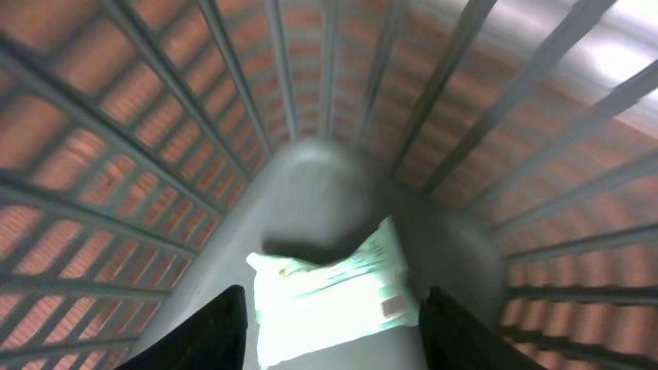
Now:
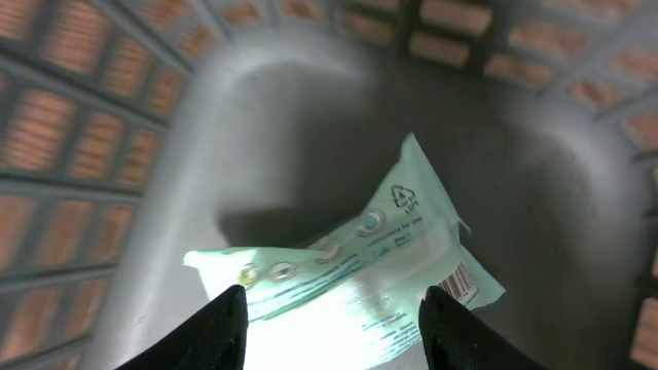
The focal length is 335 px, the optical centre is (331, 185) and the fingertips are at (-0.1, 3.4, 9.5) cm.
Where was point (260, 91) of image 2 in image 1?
[307, 175]
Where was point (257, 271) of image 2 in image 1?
[290, 271]
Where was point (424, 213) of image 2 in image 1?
[385, 259]
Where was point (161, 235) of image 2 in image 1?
[226, 246]
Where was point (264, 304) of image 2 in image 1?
[291, 289]
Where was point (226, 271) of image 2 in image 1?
[272, 268]
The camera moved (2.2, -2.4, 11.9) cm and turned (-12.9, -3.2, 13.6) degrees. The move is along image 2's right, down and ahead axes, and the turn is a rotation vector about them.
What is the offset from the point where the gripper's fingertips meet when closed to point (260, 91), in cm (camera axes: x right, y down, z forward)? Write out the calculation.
Same point in image 1: (307, 175)
Lens distortion: small
Corrected for the turn = (307, 175) rotated by (12.9, 3.2, -13.6) degrees = (314, 102)
Disparity in x = 314 − 260 = 54 px
Pixels from centre = 314 − 331 = -17 px
Depth = (focal length × move right − pixels from centre × move ahead) ÷ disparity = (335 × 2.2 − (-17) × 11.9) ÷ 54 = (737 − (-202.3)) ÷ 54 = 939.3 ÷ 54 = 17.4 cm
Right of the camera = (x − centre x) × depth ÷ focal length = (260 − 331) × 17.4 ÷ 335 = -3.7 cm
Down from the camera = (y − centre y) × depth ÷ focal length = (91 − 185) × 17.4 ÷ 335 = -4.9 cm
Offset = (right, down, depth) − fingertips = (-3.7, -4.9, 17.4) − (-0.1, 3.4, 9.5) = (-3.6, -8.3, 7.9) cm
Between the fingers? no
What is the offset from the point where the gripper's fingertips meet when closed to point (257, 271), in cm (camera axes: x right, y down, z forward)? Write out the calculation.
Same point in image 1: (290, 271)
Lens distortion: small
Corrected for the turn = (290, 271) rotated by (12.9, 3.2, -13.6) degrees = (322, 199)
Disparity in y = 199 − 271 = -72 px
Pixels from centre = 199 − 185 = 14 px
Depth = (focal length × move down − pixels from centre × move ahead) ÷ disparity = (335 × (-2.4) − 14 × 11.9) ÷ (-72) = (-804 − 166.6) ÷ (-72) = -970.6 ÷ (-72) = 13.5 cm
Right of the camera = (x − centre x) × depth ÷ focal length = (257 − 331) × 13.5 ÷ 335 = -3.0 cm
Down from the camera = (y − centre y) × depth ÷ focal length = (271 − 185) × 13.5 ÷ 335 = 3.5 cm
Offset = (right, down, depth) − fingertips = (-3.0, 3.5, 13.5) − (-0.1, 3.4, 9.5) = (-2.9, 0.1, 4.0) cm
Between the fingers? no
